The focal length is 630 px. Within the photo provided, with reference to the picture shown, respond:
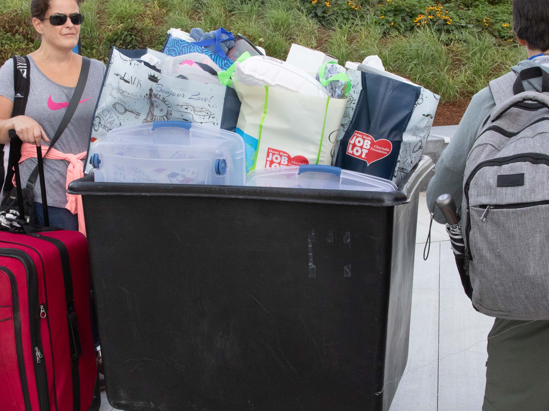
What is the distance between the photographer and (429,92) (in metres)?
2.10

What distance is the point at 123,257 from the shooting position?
2061mm

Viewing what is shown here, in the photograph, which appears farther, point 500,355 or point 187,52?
point 187,52

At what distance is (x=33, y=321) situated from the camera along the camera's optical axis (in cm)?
221

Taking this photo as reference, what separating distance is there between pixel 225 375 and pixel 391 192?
2.77 ft

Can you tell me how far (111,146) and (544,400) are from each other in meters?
1.55

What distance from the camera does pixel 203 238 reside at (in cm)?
197

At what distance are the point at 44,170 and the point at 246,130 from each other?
3.09ft

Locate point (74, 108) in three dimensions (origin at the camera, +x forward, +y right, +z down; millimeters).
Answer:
(2542, -806, -392)

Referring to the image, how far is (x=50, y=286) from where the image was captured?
2259mm

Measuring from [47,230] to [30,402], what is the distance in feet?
2.09

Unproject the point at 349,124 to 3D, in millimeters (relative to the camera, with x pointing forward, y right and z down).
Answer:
(2135, 256, -275)

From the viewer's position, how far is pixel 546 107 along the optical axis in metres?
1.57

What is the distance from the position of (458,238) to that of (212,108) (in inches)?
38.5

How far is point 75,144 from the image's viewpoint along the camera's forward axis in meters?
2.59

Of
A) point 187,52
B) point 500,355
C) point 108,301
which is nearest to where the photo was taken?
point 500,355

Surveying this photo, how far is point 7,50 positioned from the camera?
723 centimetres

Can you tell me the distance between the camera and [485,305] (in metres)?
1.56

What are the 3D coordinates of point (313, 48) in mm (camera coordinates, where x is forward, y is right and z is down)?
(7560, 464, -1885)

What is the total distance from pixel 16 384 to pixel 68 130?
100 centimetres

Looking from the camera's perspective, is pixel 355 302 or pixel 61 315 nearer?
pixel 355 302

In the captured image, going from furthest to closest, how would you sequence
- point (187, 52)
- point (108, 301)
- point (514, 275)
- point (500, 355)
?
point (187, 52)
point (108, 301)
point (500, 355)
point (514, 275)

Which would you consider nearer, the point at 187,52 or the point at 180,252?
the point at 180,252
